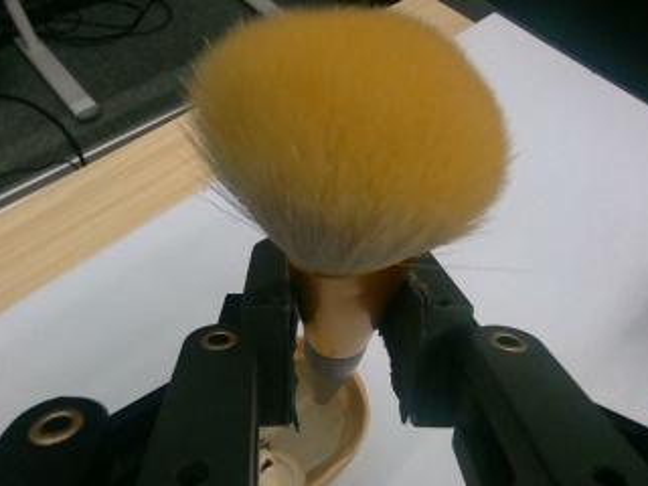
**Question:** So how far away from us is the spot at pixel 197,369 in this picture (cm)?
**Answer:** 6.5

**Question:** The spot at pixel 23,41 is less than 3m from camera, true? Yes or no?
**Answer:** yes

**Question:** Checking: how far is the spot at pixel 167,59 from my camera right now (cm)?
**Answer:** 133.7

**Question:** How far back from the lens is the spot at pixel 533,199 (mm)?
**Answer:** 374

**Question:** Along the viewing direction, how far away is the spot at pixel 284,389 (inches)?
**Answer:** 3.2

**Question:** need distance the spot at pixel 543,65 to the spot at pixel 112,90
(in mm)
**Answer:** 1203

